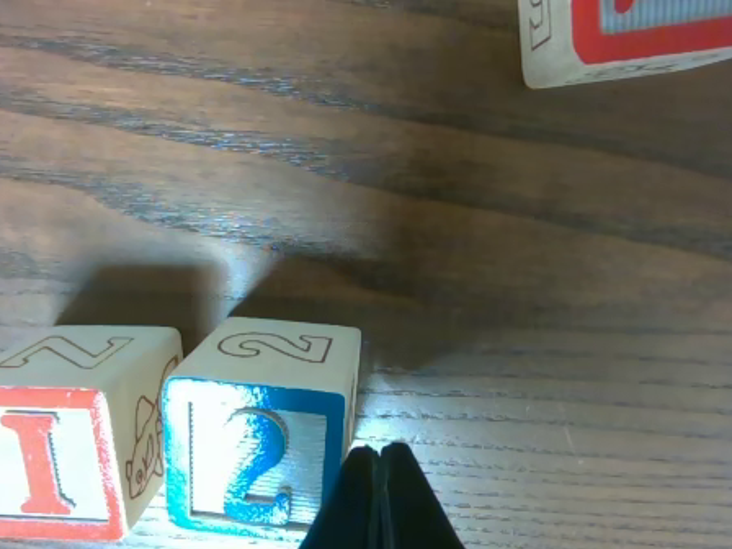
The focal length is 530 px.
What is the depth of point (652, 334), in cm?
10.8
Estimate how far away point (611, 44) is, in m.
0.067
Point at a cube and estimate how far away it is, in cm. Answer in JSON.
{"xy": [593, 40], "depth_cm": 6.7}
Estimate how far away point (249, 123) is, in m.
0.102
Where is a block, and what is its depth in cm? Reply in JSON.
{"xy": [53, 424], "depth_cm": 8.6}
